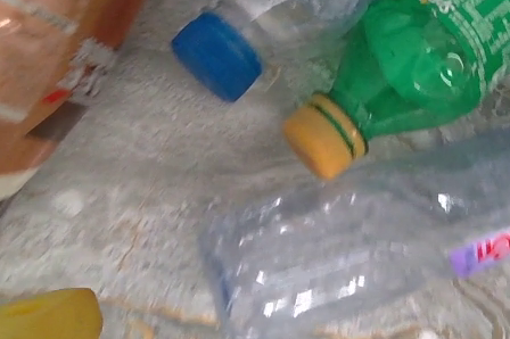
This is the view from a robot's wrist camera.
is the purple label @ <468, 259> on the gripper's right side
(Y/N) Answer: Y
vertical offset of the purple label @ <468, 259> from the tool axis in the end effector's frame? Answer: down: 4.2 cm
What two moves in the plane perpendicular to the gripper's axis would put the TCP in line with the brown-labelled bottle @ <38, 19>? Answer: left: 8.2 cm, up: 4.9 cm
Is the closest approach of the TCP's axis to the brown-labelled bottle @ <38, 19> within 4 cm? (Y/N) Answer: N
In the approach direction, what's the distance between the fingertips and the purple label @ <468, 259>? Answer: approximately 6.8 cm
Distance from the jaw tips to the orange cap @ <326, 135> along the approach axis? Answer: approximately 8.1 cm
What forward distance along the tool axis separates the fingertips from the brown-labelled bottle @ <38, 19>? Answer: approximately 6.1 cm
